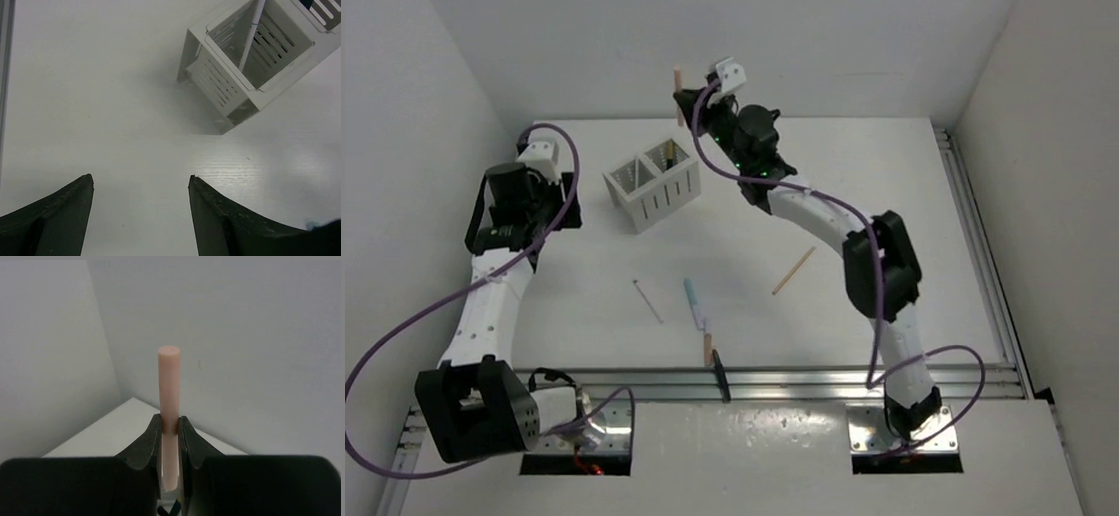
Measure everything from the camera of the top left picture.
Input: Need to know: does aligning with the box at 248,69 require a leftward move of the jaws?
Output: no
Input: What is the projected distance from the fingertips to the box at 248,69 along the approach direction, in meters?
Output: Roughly 0.224m ahead of the tips.
